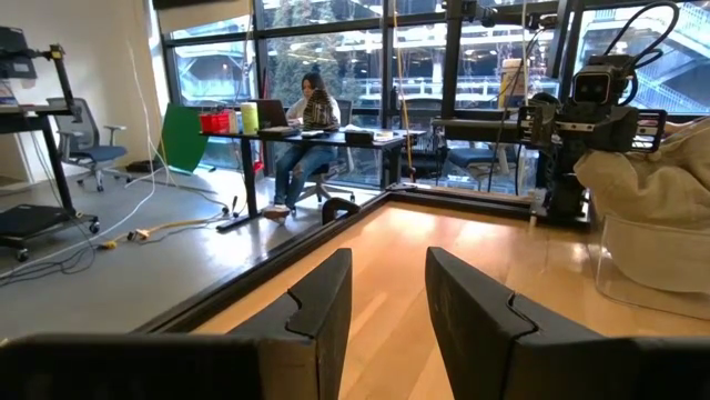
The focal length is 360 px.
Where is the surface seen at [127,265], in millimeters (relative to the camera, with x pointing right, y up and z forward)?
(-1540, -408, 2369)

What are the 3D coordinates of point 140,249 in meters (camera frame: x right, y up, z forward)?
(-1.584, -0.332, 2.589)

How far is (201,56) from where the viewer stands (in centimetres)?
417.5

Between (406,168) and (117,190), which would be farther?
(117,190)

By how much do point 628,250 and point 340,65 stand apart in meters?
3.55

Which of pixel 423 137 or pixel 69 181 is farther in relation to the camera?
pixel 69 181

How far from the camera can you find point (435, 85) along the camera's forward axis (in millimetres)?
3431

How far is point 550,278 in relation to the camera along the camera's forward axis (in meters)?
0.50

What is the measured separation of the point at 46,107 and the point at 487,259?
311.6cm

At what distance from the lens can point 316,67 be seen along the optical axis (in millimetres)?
3724

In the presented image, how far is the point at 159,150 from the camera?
451.1cm

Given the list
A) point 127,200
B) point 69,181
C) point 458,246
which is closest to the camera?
point 458,246

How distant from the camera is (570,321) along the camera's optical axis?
6.3cm

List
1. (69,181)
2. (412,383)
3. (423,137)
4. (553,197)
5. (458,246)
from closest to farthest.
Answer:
1. (412,383)
2. (458,246)
3. (553,197)
4. (423,137)
5. (69,181)

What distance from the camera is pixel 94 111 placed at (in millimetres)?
4221

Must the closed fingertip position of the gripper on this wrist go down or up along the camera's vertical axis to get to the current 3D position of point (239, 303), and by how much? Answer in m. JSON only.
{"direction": "down", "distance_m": 0.105}

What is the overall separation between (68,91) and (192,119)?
66.54 inches

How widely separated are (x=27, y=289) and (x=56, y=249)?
60.3cm

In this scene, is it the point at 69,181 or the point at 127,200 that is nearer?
the point at 127,200

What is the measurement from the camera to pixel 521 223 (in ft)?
2.31

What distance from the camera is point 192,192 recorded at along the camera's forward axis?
12.801ft

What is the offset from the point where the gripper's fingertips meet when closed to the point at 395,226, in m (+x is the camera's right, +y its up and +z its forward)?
(0.061, -0.024, 0.584)

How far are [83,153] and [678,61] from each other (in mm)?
5630

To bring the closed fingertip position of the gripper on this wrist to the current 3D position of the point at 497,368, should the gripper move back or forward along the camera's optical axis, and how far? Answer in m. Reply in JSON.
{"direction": "back", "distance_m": 0.046}

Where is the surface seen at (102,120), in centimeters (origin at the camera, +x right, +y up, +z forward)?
(-308.7, 100.0, 428.9)

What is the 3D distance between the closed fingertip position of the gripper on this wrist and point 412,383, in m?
0.26

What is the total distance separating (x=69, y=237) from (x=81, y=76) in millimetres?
2314
